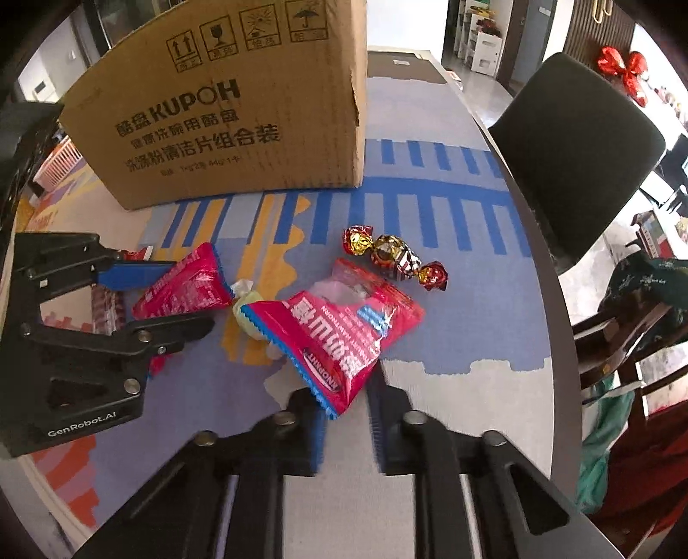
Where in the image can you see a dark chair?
[572,151]

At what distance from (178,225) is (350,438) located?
19.6 cm

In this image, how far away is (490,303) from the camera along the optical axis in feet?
0.460

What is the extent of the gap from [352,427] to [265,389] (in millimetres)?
48

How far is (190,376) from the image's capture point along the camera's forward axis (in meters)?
0.129

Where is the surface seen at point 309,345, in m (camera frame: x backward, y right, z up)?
(-0.097, -0.014, -0.018)

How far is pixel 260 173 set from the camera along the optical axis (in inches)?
6.33

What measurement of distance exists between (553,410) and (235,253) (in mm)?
223

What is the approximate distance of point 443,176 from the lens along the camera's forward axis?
18.3 cm

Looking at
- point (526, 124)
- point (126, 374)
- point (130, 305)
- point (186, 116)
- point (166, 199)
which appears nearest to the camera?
point (126, 374)

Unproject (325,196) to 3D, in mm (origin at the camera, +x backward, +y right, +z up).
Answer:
(-177, -16, 70)

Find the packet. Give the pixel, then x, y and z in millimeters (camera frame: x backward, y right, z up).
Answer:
(185,284), at (-135, -95, 7)

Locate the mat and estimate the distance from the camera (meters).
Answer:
[430, 301], 0.142 meters

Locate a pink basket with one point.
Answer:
[60,164]

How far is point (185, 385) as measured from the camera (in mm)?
128

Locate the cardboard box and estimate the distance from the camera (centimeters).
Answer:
(224,112), 11.1 centimeters

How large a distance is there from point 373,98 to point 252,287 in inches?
10.11

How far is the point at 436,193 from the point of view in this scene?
175mm

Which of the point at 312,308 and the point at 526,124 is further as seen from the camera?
the point at 526,124

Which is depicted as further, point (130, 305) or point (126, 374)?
point (130, 305)

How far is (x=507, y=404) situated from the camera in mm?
117

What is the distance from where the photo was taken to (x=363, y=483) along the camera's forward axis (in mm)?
106
